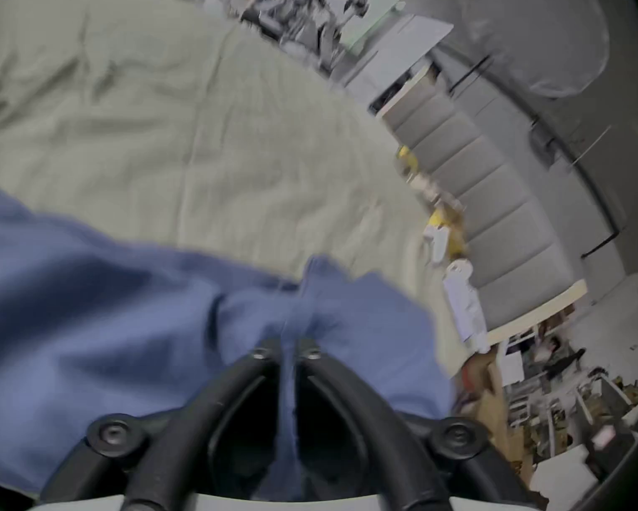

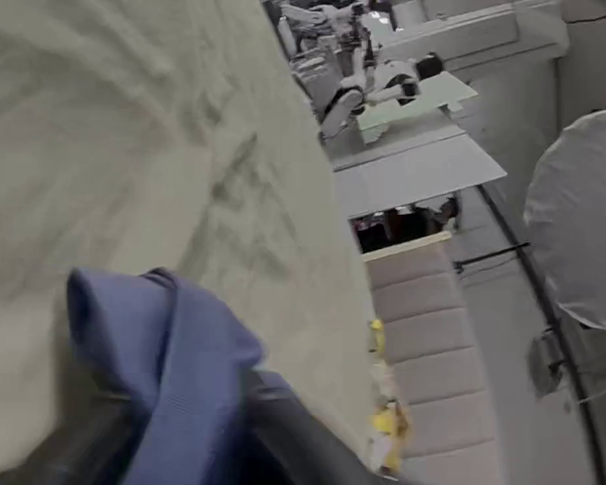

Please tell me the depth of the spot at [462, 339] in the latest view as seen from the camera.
Its depth is about 114.6 cm.
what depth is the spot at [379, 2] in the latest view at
Around 358.4 cm.
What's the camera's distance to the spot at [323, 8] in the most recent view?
That's 354.2 cm.
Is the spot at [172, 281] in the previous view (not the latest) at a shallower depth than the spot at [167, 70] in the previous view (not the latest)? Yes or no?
Yes
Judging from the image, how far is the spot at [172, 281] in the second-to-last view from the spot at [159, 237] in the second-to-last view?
The distance is about 3.6 cm.
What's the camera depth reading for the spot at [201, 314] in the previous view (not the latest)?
I'd say 12.3 cm.
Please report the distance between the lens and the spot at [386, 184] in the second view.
The camera is 337.5 cm from the spot at [386, 184] in the second view.
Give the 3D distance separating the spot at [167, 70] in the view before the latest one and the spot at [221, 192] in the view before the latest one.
Around 21.3 cm.
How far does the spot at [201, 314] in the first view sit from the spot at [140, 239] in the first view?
It's about 6.6 cm.
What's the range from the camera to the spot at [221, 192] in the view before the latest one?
Somewhere near 19.3 cm.
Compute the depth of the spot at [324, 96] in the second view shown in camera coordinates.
That's 318.7 cm.
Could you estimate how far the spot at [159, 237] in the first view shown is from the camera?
Somewhere near 13.7 cm.
